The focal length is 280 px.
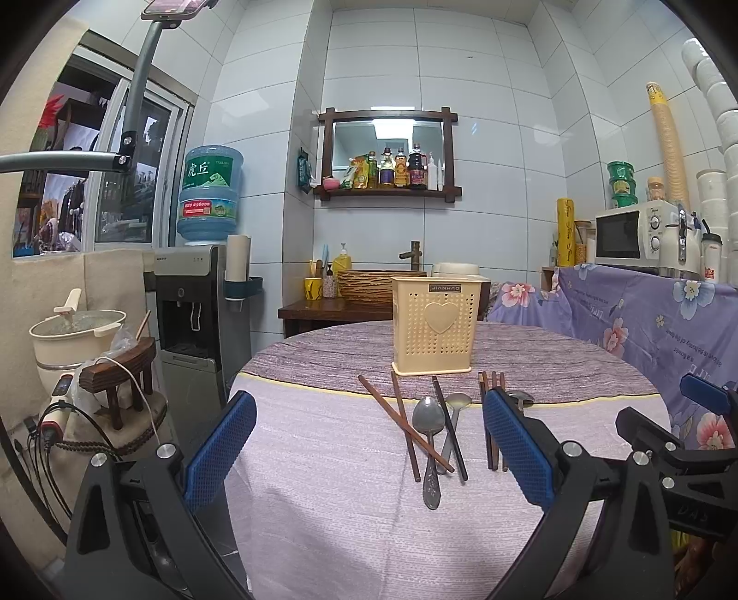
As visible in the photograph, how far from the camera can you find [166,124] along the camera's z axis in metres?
0.819

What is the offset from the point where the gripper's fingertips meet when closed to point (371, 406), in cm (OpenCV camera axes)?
(0.3, 8.8, 21.6)

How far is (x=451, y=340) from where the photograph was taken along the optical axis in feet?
1.461

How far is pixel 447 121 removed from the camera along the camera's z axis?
1271 mm

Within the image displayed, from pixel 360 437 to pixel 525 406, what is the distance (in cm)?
22.3

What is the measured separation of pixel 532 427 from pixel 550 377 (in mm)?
422

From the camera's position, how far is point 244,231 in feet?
3.654

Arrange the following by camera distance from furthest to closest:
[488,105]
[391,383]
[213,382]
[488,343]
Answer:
[488,105] > [213,382] > [488,343] > [391,383]

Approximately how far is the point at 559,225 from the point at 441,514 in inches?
57.87

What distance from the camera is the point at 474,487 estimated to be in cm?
19.3

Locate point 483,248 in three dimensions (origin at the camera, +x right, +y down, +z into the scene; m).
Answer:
(0.607, -0.329, 1.409)

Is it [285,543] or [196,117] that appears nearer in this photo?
[285,543]

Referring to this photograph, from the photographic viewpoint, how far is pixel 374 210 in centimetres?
144.0

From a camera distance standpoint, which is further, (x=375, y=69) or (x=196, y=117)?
(x=375, y=69)

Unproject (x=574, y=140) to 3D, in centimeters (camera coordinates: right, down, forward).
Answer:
(116.5, -96.6, 107.1)

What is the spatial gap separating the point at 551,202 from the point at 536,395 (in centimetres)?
145.8

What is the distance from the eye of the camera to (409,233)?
144.0 centimetres

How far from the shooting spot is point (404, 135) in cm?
135.9

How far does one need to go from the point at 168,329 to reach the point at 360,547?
1.130 metres

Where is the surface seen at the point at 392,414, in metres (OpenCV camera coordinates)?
(0.027, 0.123, 0.316)

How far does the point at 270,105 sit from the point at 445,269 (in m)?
1.091

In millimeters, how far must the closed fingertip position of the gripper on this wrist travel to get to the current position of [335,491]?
134

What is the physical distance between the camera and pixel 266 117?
3.344ft

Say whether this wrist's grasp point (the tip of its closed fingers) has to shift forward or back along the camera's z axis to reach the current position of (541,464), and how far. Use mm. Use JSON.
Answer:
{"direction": "back", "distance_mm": 71}

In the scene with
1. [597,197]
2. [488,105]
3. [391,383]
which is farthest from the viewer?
[488,105]

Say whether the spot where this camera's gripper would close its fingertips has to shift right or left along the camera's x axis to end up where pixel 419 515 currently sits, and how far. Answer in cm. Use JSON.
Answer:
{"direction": "right", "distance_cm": 3.7}

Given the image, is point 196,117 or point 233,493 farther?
point 196,117
